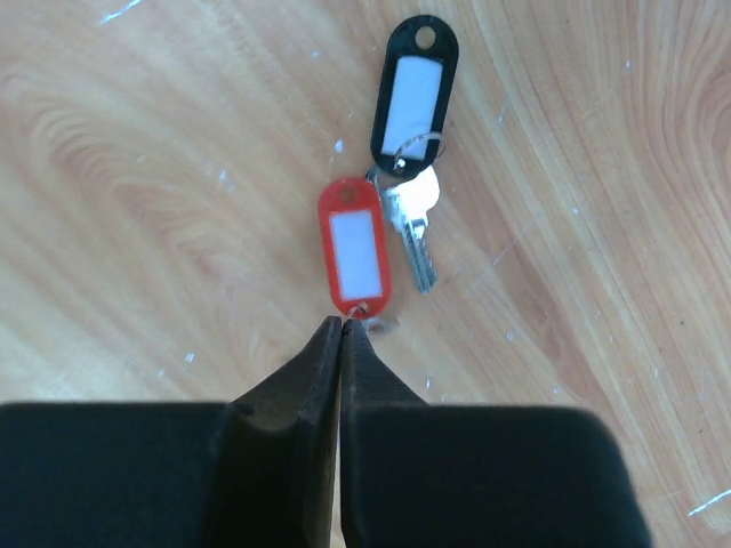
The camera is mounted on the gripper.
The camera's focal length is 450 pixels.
Estimate the physical length of the red-tagged key at column 348, row 208 from the picture. In cm, please. Tell me briefly.
Answer:
I make the red-tagged key at column 348, row 208 about 5.0 cm.
Am I right that the red-tagged key at column 348, row 208 is wider than 4 cm?
Answer:
no
what is distance of the red-tagged key at column 348, row 208 to the camera
In cm, please. Tell me briefly.
Answer:
That's 14.5 cm.
How far apart are the red-tagged key at column 348, row 208 and the black tag at column 425, row 65 in real space, point to point in cm? Tell me briefly.
Answer:
I get 4.9 cm.
